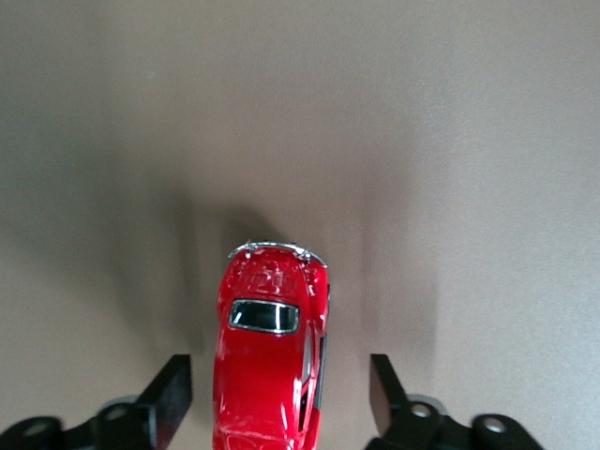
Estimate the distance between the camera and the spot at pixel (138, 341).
17.9cm

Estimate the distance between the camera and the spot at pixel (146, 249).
16.8cm

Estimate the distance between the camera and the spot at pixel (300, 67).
14.2cm

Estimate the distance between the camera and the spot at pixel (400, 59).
13.7cm

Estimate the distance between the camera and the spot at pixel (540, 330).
15.2cm

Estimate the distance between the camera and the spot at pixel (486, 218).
14.5cm

